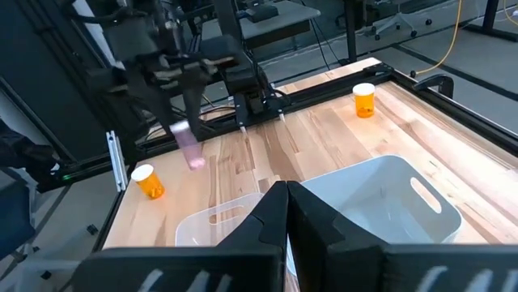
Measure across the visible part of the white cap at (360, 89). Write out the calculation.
Real size ≈ 4.4 cm
Edge pixels: (353, 89), (374, 89)
Size in the image = 374 - 353 = 21 px
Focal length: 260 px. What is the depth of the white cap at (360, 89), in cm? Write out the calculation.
Distance from the camera = focal length · real size / size in the image = 260 · 4.4 / 21 = 54.5 cm
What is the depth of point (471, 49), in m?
2.572
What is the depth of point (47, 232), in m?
1.988
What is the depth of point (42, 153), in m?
0.678
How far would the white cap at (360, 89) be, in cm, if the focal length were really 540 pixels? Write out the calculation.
Distance from the camera = focal length · real size / size in the image = 540 · 4.4 / 21 = 113.1 cm
